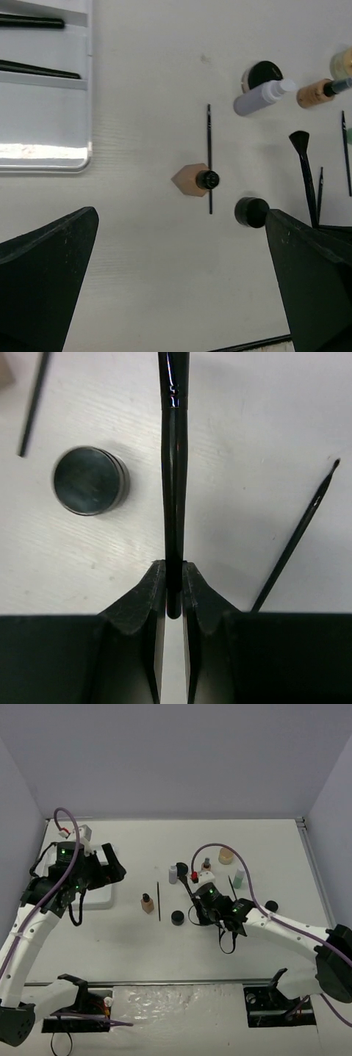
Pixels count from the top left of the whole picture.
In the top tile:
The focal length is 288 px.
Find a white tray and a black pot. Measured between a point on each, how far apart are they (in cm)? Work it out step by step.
White tray: at (26, 158), depth ≈ 33.4 cm
Black pot: at (263, 73), depth ≈ 43.4 cm
Difference in the image plane ≈ 33.2 cm
Depth difference = 43.4 - 33.4 = 10.0 cm
Straight-line distance = sqrt(difference in the image plane^2 + depth difference^2) = sqrt(33.2^2 + 10.0^2) = 34.7 cm
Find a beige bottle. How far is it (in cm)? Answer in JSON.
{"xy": [197, 179], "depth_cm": 32.4}
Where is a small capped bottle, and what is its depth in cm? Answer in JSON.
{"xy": [320, 91], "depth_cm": 43.4}
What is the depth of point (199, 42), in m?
0.422
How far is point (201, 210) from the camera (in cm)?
42.3
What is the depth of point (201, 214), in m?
0.423
